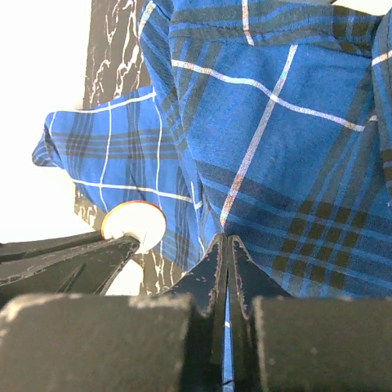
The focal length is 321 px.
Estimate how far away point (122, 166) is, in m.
0.415
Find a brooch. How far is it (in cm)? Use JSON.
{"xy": [134, 225], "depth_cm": 21.2}
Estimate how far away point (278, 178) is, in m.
0.156
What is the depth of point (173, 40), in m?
0.165
